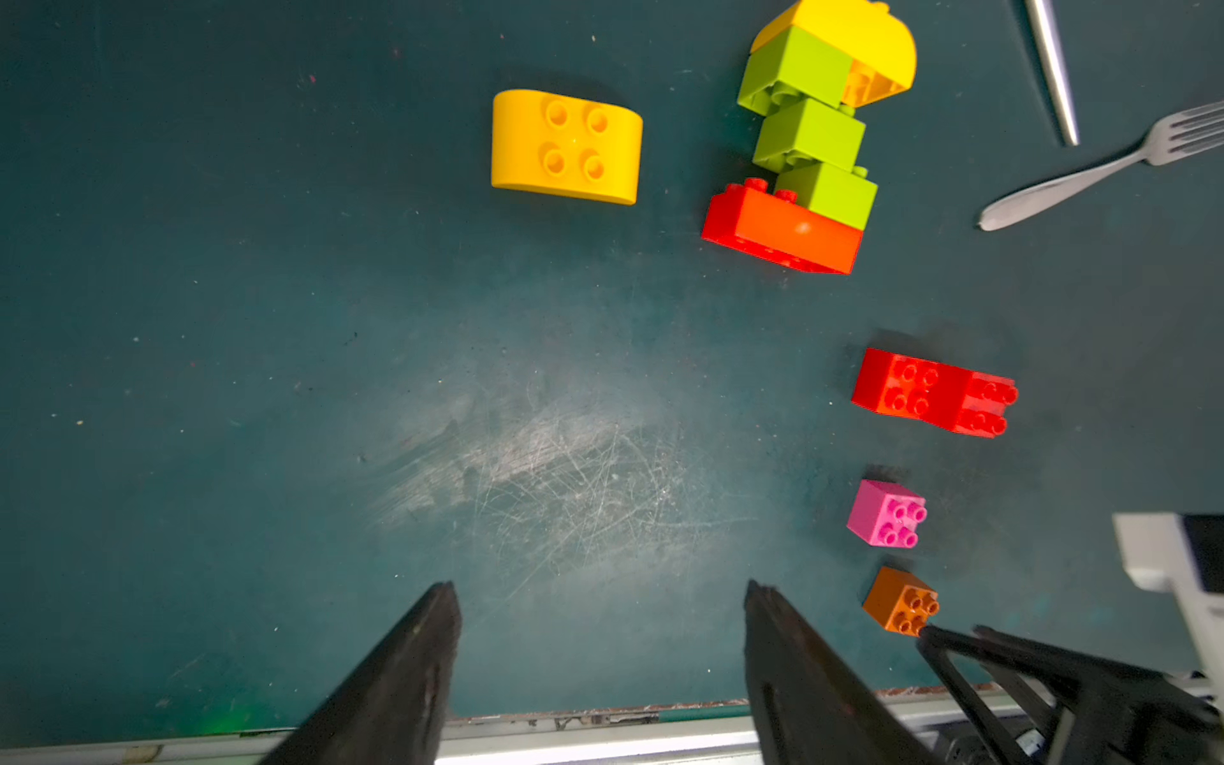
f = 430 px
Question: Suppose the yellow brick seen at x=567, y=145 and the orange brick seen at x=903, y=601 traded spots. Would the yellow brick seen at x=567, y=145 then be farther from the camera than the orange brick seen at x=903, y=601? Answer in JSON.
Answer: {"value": "yes"}

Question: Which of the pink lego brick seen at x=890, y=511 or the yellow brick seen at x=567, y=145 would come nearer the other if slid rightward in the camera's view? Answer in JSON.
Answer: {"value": "the yellow brick"}

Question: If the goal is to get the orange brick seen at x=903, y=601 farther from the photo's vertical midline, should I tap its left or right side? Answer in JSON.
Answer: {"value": "left"}

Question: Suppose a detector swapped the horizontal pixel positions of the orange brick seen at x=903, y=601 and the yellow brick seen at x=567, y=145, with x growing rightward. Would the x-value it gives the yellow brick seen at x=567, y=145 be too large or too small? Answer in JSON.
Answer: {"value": "too large"}

